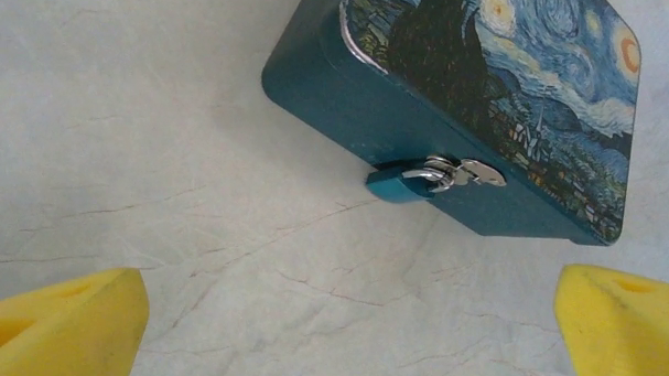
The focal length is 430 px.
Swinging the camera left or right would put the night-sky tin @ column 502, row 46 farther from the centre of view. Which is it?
Left

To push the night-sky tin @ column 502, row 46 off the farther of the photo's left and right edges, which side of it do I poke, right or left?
Right

